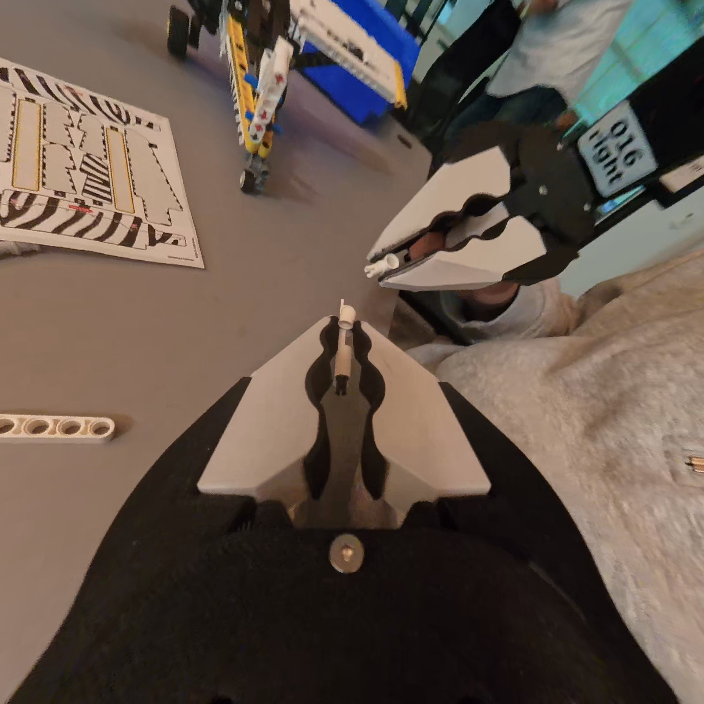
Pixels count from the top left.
[INFO] depth at the zebra-striped sticker sheet located at (87, 167): 161 millimeters.
[INFO] farther object (the white five-hole beam located at (56, 426) | the grey table located at (267, 247)): The grey table.
[INFO] point (281, 112) behind the white connector located at (383, 265) (depth): 195 millimeters.
[INFO] depth of point (527, 96): 1424 millimeters.
[INFO] farther target (point (301, 87), point (156, 398)): Point (301, 87).
[INFO] distance from camera to point (409, 367): 101 millimeters.
[INFO] point (698, 5) observed depth: 3028 millimeters.
[INFO] point (53, 282) observed depth: 126 millimeters.
